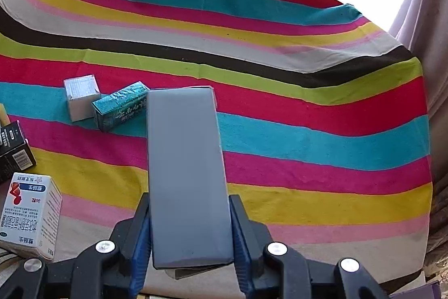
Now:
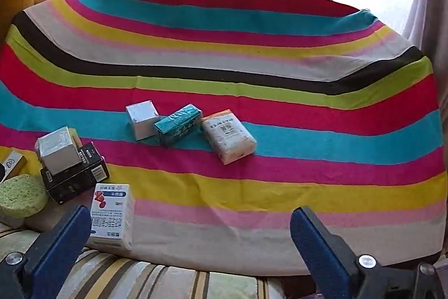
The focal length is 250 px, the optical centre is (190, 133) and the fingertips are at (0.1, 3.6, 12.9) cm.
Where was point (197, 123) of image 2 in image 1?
[145, 105]
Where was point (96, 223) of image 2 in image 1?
[8, 224]
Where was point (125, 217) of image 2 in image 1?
[42, 219]
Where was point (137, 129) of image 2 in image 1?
[72, 108]
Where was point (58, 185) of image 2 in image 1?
out of view
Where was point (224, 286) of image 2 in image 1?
out of view
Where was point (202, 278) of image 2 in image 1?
out of view
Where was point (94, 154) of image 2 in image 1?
[18, 136]
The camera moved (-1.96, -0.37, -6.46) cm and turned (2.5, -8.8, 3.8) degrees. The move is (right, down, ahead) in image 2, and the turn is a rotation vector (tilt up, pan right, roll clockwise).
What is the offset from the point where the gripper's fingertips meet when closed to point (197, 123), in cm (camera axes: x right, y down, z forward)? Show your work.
In image 1: (145, 105)
Lens distortion: too large to triangulate
Estimated depth: about 36.9 cm
Right of the camera = (x - centre x) * depth / focal length = (197 - 190) * 36.9 / 250 = 1.0 cm
Down from the camera = (y - centre y) * depth / focal length = (123 - 133) * 36.9 / 250 = -1.5 cm
From the fingertips = (right, down, depth) - fingertips = (1.0, -1.5, 36.9) - (0.1, 3.6, 12.9) = (0.9, -5.1, 24.0) cm
Would closing now pinch that exact spot? no
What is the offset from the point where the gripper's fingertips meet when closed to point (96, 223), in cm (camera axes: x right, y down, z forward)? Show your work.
In image 1: (8, 224)
Lens distortion: too large to triangulate
Estimated depth: about 23.4 cm
Right of the camera: about -9.7 cm
Down from the camera: about 9.4 cm
From the fingertips = (right, down, depth) - fingertips = (-9.7, 9.4, 23.4) - (0.1, 3.6, 12.9) = (-9.8, 5.8, 10.5) cm
Would closing now pinch that exact spot? no
